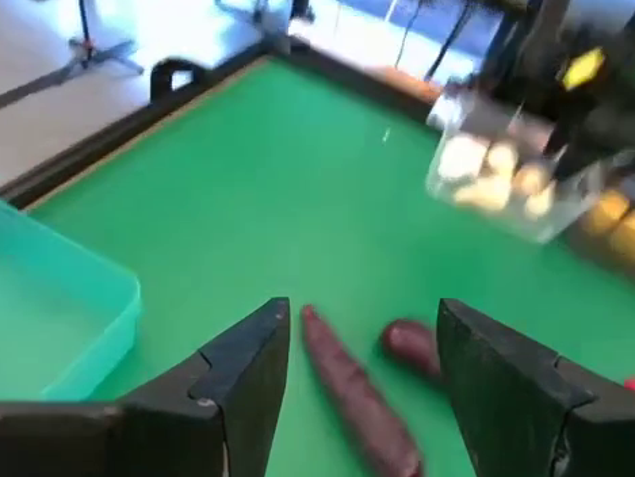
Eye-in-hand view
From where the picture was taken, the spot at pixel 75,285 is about 338 millimetres away.
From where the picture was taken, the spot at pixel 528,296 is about 472 millimetres away.
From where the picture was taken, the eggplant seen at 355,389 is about 319 millimetres away.
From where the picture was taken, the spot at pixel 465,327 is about 90 millimetres away.
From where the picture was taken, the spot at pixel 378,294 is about 428 millimetres away.
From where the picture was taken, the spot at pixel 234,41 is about 2403 millimetres away.
